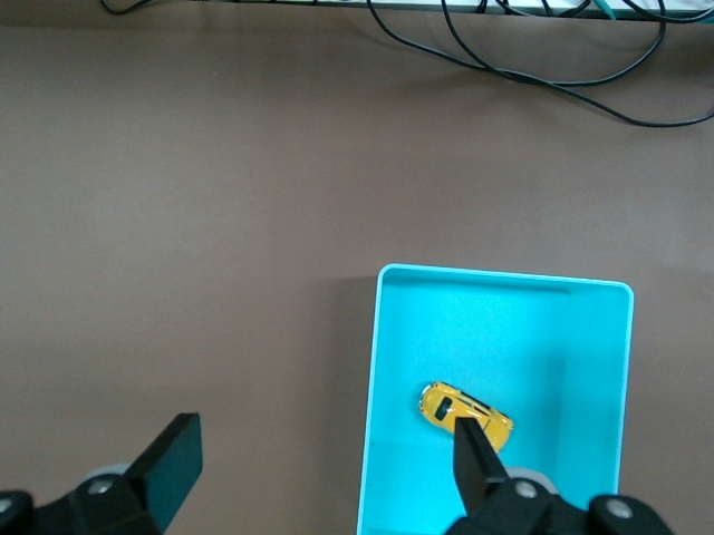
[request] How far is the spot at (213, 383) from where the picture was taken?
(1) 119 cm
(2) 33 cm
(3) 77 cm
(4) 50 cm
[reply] 4
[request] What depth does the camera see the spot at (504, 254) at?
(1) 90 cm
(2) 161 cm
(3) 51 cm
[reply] 3
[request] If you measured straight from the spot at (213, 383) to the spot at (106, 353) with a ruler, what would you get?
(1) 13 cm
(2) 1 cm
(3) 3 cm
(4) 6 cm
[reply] 1
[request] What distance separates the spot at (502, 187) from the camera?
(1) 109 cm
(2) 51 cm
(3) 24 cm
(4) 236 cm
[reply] 2
